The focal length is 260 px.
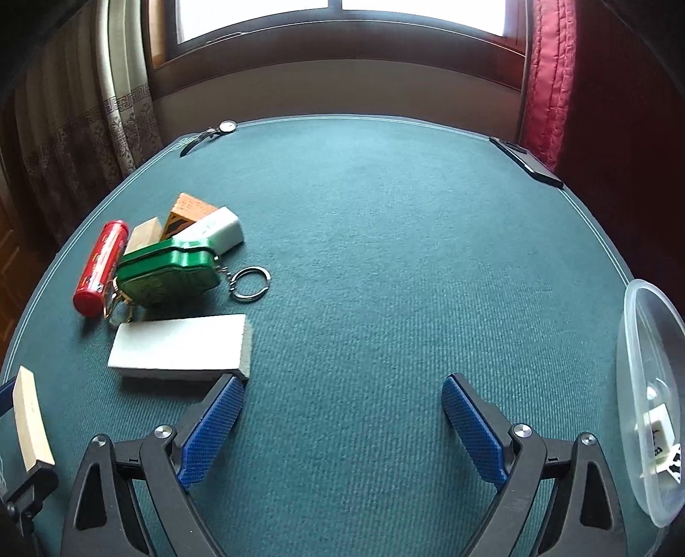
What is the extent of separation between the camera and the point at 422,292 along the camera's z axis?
0.148 m

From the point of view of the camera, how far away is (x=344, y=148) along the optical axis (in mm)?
279

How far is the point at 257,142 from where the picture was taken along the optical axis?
1.010ft

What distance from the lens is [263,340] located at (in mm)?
130

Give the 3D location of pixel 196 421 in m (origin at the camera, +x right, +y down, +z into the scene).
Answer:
(-0.050, 0.040, 0.072)

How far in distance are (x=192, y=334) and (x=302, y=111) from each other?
0.637 metres

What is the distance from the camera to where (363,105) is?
1.640ft

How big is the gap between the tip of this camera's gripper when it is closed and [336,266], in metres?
0.066

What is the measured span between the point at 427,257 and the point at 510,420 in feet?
0.365

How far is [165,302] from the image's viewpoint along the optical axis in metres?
0.135

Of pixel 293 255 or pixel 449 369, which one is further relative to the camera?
pixel 293 255

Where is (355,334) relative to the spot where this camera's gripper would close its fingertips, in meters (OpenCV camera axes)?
(0.004, -0.020, 0.003)

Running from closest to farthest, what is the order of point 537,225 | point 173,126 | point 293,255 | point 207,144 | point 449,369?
1. point 449,369
2. point 293,255
3. point 537,225
4. point 207,144
5. point 173,126

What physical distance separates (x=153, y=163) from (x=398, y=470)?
54.2cm

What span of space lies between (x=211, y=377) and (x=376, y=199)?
177 millimetres

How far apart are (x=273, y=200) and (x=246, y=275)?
0.278 feet

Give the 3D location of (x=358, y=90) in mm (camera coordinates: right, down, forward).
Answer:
(34, -495, 472)

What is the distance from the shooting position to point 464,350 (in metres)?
0.126

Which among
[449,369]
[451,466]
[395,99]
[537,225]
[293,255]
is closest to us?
[451,466]

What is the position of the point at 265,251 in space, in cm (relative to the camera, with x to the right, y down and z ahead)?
(-5.2, -3.3, 16.8)

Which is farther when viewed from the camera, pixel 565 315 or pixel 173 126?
pixel 173 126

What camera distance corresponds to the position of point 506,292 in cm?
14.9

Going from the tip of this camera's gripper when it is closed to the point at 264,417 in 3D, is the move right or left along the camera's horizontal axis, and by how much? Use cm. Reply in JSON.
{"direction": "left", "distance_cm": 3.7}

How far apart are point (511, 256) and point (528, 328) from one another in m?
0.065

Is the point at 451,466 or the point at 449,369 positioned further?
the point at 449,369

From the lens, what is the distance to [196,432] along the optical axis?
67 millimetres

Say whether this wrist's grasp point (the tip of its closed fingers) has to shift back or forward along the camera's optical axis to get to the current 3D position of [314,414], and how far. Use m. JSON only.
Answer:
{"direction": "back", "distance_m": 0.021}
